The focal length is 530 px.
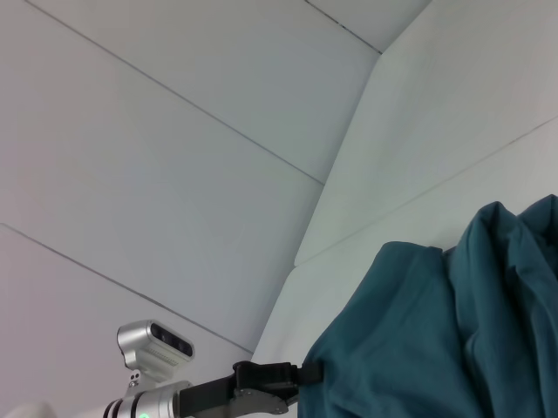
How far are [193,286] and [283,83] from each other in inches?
19.37

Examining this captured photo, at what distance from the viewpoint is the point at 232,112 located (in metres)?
1.118

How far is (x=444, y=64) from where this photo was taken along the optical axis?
0.849m

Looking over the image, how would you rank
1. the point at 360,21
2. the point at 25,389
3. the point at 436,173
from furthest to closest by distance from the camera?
1. the point at 360,21
2. the point at 25,389
3. the point at 436,173

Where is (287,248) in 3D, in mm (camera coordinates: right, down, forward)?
(7, 79, 1110)

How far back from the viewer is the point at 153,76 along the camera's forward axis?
1.068 metres

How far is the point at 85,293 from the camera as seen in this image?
941 mm

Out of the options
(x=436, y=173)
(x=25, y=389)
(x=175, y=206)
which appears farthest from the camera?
(x=175, y=206)

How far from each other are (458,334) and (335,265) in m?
0.409

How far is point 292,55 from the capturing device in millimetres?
1200

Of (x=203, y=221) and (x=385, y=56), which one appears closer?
(x=203, y=221)

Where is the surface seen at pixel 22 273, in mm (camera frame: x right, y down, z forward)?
(-447, 106, 910)

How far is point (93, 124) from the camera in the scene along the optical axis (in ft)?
3.290

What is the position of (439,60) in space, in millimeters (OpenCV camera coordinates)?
(259, -252, 886)

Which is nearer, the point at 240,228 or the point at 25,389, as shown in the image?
the point at 25,389

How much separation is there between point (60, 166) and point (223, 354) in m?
0.462

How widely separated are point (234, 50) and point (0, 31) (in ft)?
1.462

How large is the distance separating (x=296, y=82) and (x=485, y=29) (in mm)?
497

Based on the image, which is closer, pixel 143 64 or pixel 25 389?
pixel 25 389

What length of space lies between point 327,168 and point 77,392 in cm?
66.6

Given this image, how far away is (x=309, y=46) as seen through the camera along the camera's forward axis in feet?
4.013

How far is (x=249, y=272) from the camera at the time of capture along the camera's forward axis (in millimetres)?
1067

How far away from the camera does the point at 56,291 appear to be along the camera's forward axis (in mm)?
923
